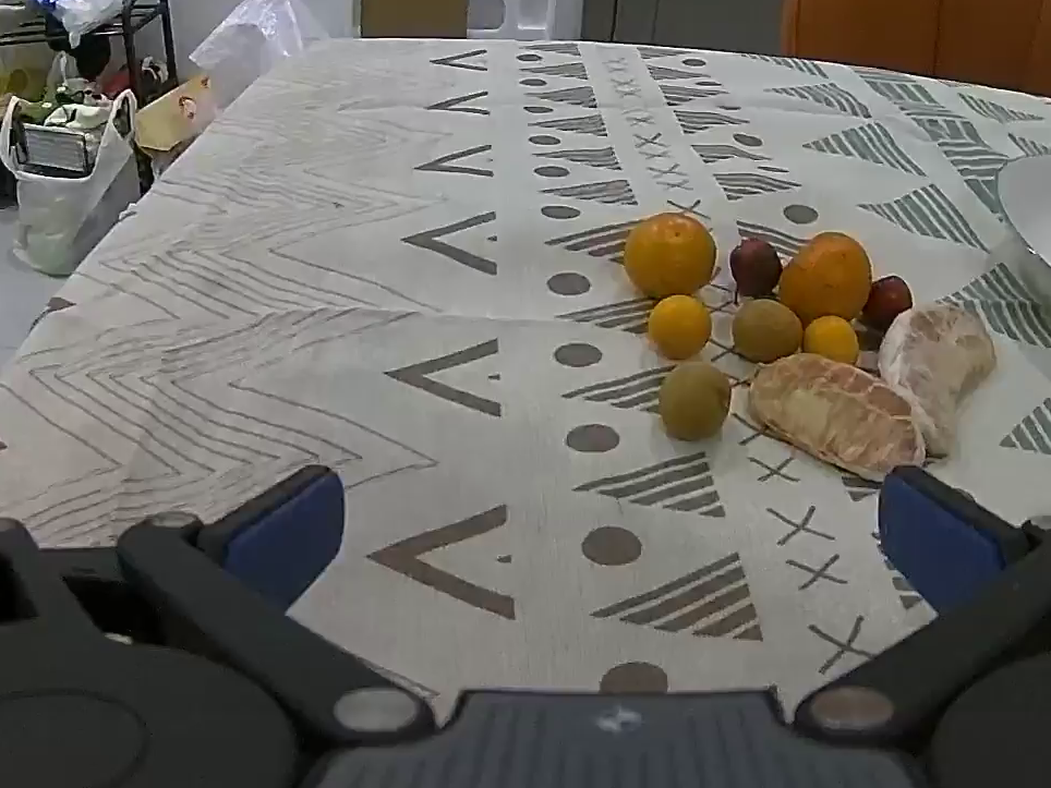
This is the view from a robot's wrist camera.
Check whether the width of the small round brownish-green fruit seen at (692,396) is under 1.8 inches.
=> Yes.
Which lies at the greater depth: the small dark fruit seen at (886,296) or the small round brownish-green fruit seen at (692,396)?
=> The small dark fruit.
